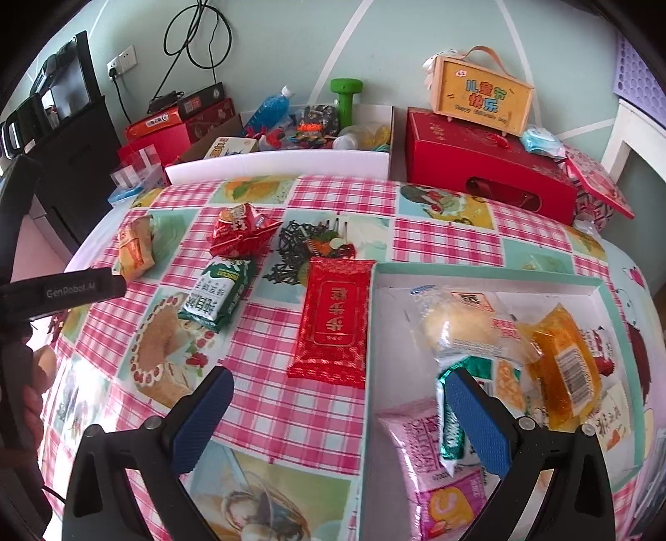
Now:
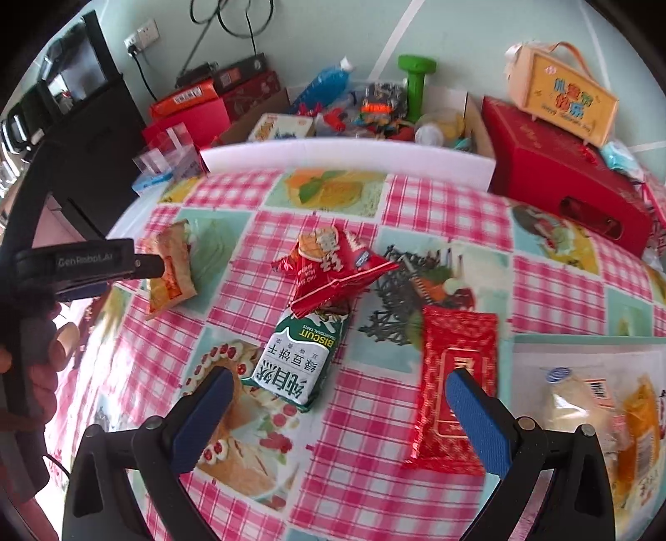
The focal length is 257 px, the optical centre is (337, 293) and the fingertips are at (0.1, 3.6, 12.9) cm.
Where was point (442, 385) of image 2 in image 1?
[319, 307]
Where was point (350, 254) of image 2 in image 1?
[252, 220]
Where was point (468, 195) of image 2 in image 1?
[363, 181]
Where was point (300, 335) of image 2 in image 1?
[217, 274]
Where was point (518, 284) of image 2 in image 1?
[398, 238]
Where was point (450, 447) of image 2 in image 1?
[325, 352]
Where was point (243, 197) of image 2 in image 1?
[194, 199]
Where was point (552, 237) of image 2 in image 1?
[438, 203]
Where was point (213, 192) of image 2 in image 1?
[172, 197]
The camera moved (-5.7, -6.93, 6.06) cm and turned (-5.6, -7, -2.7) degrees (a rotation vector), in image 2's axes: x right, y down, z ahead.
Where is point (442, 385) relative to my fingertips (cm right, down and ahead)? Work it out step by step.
In image 1: (319, 307)
Lens distortion: too large to triangulate
Depth by eye ~ 14.9 cm
Right of the camera ~ 6.8 cm
Down from the camera ~ 5.9 cm
Offset = (right, down, depth) - fingertips = (6.8, 5.9, 14.9) - (0.1, 3.6, 12.9) = (6.7, 2.3, 2.0) cm
Between the fingers? no
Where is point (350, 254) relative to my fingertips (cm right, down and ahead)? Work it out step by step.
In image 1: (252, 220)
Lens distortion: too large to triangulate
Depth by eye ~ 16.4 cm
Right of the camera = (x - centre x) * depth / focal length = (350 - 337) * 16.4 / 257 = 0.8 cm
Down from the camera = (y - centre y) * depth / focal length = (254 - 293) * 16.4 / 257 = -2.5 cm
Offset = (right, down, depth) - fingertips = (0.8, -2.5, 16.4) - (0.1, 3.6, 12.9) = (0.7, -6.1, 3.5) cm
Between the fingers? no
